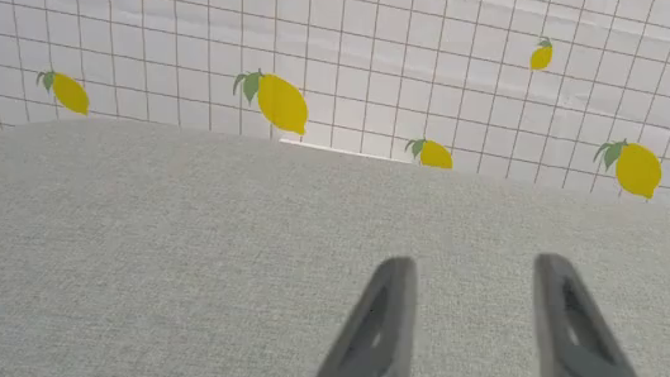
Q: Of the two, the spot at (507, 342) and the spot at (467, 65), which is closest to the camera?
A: spot at (507, 342)
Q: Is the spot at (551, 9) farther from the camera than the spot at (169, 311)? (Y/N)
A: Y
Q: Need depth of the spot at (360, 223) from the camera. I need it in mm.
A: 388
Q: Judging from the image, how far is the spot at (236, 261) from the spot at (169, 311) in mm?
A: 49
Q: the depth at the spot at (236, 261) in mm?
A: 344
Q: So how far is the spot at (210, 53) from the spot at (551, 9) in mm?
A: 517
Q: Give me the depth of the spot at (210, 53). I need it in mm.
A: 1006
